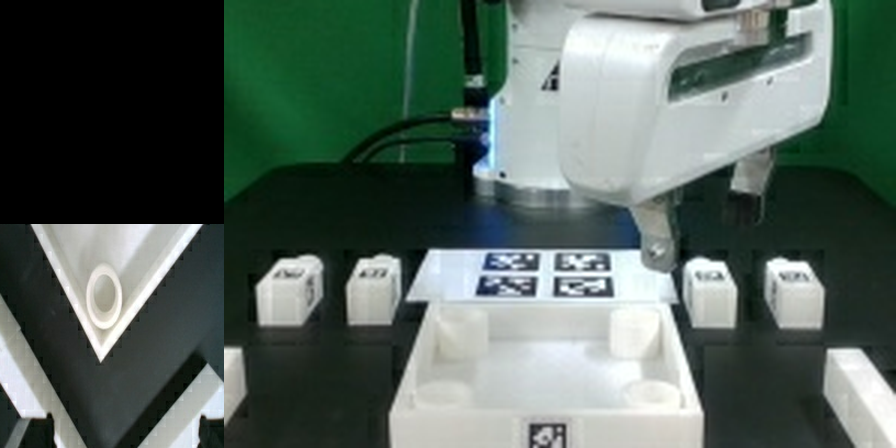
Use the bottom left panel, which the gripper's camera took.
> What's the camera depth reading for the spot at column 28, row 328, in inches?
7.5 inches
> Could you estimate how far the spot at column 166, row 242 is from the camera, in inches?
7.1 inches
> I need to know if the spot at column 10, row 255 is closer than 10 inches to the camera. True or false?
True
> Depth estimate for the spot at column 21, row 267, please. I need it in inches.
7.1 inches
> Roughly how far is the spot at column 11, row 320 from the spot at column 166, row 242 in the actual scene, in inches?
6.6 inches
